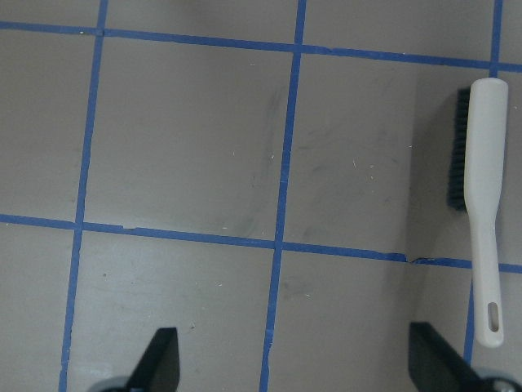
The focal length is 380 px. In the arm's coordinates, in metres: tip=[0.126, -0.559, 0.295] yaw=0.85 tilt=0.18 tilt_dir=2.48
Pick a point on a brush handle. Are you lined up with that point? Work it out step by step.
Brush handle: pixel (488, 97)
Spot straight below the gripper: (278, 263)
Offset right in the picture ≈ 0.225 m
Offset up in the picture ≈ 0.175 m
Picture right, in the arm's axes = (cos(yaw), sin(yaw)) = (cos(0.85), sin(0.85)) = (0.660, 0.751)
Picture up, in the arm's axes = (-sin(yaw), cos(yaw)) = (-0.751, 0.660)
Move = offset right × picture right + offset up × picture up = 0.225 × (0.660, 0.751) + 0.175 × (-0.751, 0.660) = (0.017, 0.284) m
Goal = tip + move = (0.126, -0.559) + (0.017, 0.284) = (0.143, -0.275) m
Length of the move = √(0.017² + 0.284²) = 0.285 m
Lined up (within 0.02 m)? 0.285 ≥ 0.02, so no
